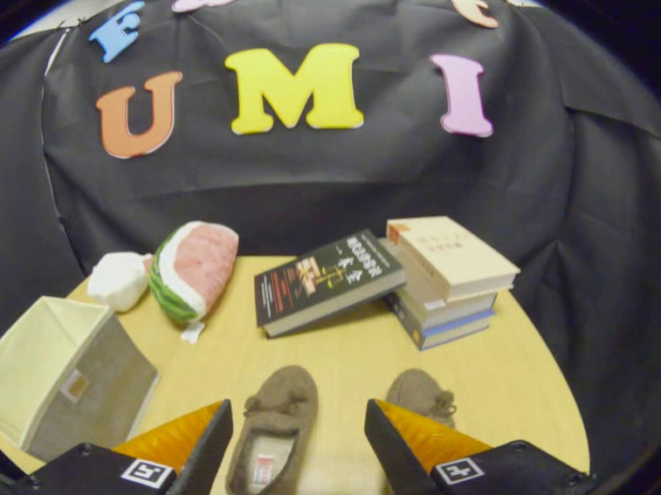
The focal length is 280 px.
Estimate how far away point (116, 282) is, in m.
0.513
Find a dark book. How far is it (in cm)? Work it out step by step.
Position in the image: (343, 275)
Edge pixels: (257, 312), (391, 254)
Apparent span = √((391 − 257)² + (312 − 254)²) = 146 px
True span ≈ 27.0 cm
Depth = focal length × true span / apparent span = 280 × 27.0 / 146 = 51.8 cm
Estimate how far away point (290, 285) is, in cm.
53.0
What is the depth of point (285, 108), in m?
0.611
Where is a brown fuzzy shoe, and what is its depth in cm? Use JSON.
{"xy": [281, 410], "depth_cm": 28.9}
